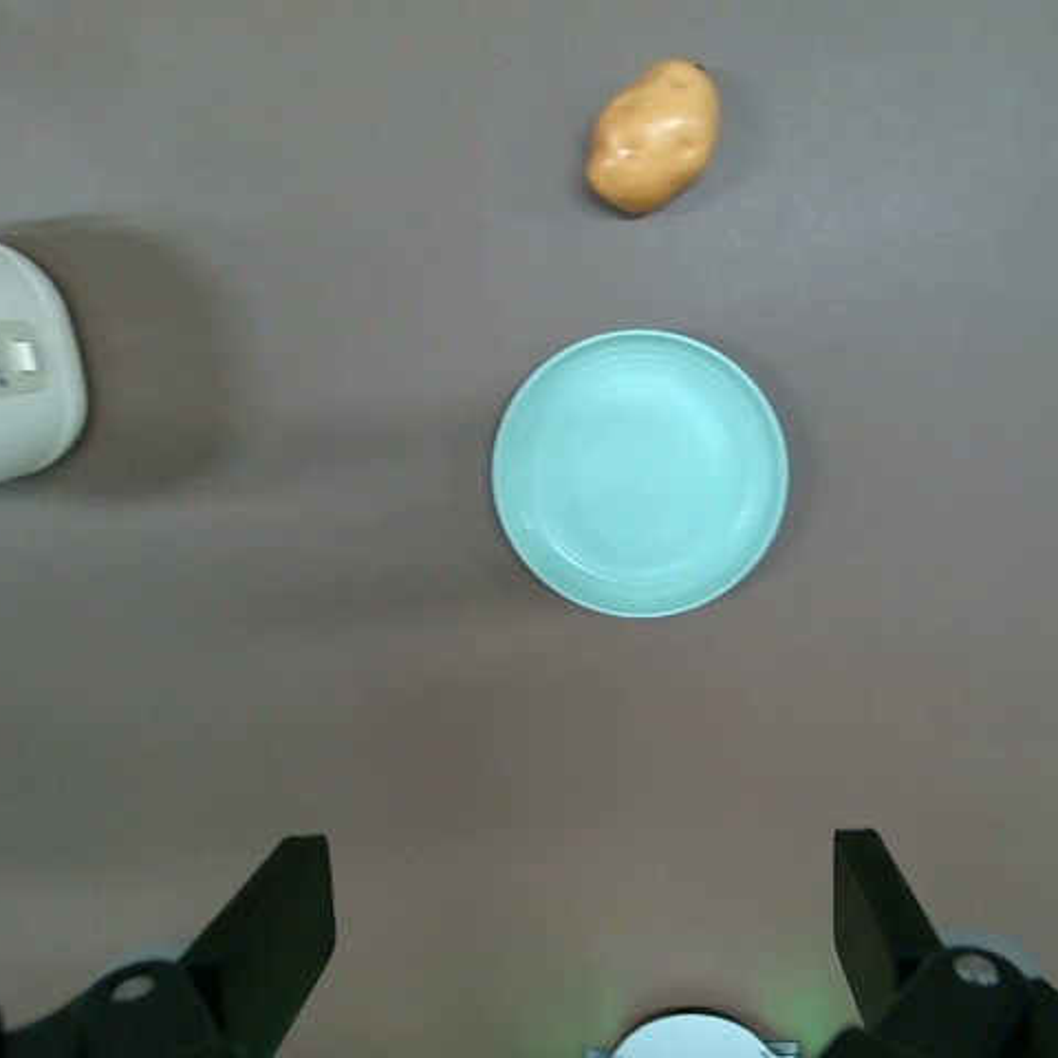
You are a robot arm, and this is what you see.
If a camera's view just spans the plate seen at x=642, y=446, would the potato seen at x=657, y=133 at that same distance fit inside it too? yes
Which of the potato seen at x=657, y=133 or the plate seen at x=642, y=446 would a compact lightbox more easily hold for photographing? the potato
